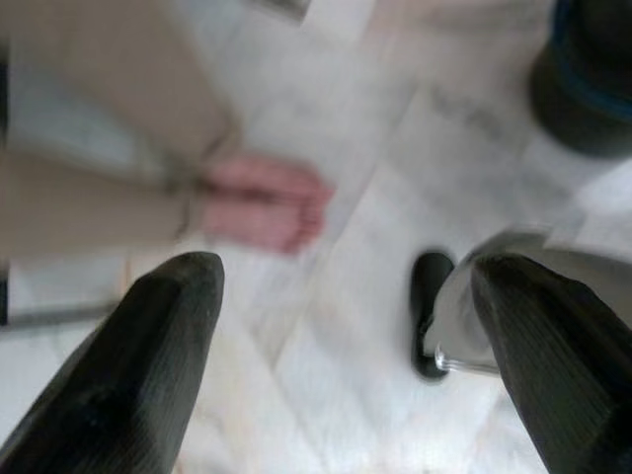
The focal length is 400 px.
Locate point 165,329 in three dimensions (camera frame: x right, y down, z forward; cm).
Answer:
(-2.5, 1.5, 6.5)

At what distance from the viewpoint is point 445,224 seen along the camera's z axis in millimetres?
639

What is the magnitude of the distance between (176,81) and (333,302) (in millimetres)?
401

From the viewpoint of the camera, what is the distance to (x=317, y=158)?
676 mm

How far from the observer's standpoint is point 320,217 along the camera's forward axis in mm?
655

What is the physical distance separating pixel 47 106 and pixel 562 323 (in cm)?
102.9

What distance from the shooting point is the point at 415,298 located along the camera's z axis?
632mm

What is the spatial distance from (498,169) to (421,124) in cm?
14.3

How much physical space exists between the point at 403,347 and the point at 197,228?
364 mm

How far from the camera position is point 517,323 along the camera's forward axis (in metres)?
0.08

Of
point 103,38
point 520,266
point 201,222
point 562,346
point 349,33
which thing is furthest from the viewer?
point 349,33

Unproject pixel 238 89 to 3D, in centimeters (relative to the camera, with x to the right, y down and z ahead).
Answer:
(-14.8, -27.0, 73.3)

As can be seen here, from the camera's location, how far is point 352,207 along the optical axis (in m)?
0.66

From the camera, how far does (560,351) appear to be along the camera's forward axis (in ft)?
0.22

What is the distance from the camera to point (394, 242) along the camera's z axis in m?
0.65

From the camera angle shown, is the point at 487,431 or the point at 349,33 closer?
the point at 487,431

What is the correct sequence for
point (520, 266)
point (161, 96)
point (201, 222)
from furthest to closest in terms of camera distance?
point (201, 222) > point (161, 96) > point (520, 266)

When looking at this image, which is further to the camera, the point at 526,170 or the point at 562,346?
the point at 526,170

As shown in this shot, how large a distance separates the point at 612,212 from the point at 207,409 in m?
0.72

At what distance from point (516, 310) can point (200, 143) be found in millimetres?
478

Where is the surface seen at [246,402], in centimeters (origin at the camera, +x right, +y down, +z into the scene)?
(-11.9, 27.1, 65.2)

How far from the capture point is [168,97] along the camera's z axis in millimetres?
397

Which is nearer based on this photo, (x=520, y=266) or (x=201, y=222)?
(x=520, y=266)
